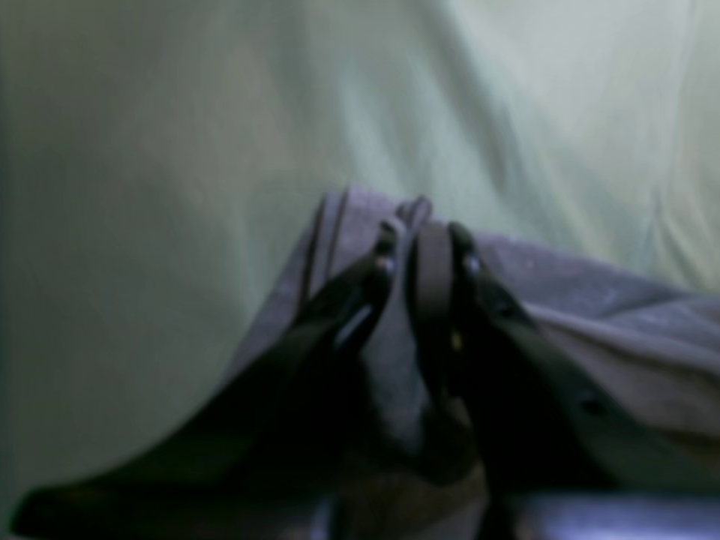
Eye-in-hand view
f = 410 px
distance from camera to the spot at (702,208) (millimeters) ... 191
nearer item, the spot at (136,224) vs the spot at (164,45) ... spot at (136,224)
the spot at (166,260)–the spot at (409,29) distance (millimeters) ... 168
farther item, the spot at (719,418) vs the spot at (409,29) ... spot at (409,29)
camera depth of the spot at (166,260) (millimeters) ... 174
measured depth of the spot at (158,198) (millimeters) ... 182
3D dist the spot at (702,208) to the spot at (158,198) (millimeters) ... 262
